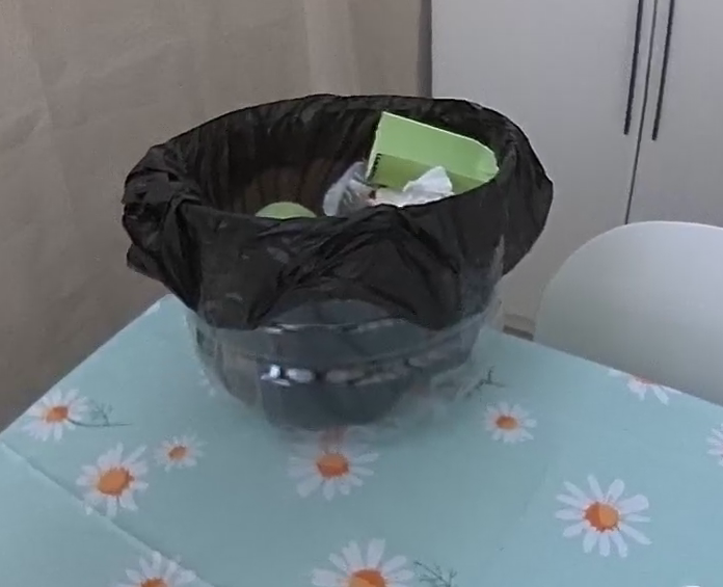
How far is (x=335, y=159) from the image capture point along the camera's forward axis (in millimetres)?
535

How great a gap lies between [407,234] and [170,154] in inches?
7.71

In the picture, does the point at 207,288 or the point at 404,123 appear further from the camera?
the point at 404,123

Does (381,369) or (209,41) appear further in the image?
(209,41)

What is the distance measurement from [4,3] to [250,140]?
1.203 feet

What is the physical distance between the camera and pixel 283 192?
53.6cm

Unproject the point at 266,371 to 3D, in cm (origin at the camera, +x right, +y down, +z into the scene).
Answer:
(-5.8, 4.7, 38.6)

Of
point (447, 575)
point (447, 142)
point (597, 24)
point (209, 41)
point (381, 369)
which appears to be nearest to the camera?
point (447, 575)

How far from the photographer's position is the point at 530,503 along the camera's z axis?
382mm

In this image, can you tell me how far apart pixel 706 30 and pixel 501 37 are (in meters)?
0.446

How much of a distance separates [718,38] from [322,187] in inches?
39.41

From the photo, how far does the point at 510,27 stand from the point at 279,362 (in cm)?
117.9

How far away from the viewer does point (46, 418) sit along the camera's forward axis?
48.1 centimetres

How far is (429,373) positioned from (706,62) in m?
1.092

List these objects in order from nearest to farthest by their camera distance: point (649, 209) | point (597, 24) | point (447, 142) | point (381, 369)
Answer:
point (381, 369)
point (447, 142)
point (597, 24)
point (649, 209)

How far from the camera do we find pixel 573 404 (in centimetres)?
45.4

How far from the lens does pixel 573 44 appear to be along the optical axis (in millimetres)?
1245

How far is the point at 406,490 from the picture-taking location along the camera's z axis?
1.310 feet

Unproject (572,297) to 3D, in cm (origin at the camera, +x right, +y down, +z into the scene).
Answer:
(20.2, 0.0, 59.5)

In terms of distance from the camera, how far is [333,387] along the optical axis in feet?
1.276

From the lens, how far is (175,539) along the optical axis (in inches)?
14.78

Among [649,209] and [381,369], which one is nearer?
[381,369]

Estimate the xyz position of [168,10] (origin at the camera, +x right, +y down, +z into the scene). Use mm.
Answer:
(-254, -386, 771)
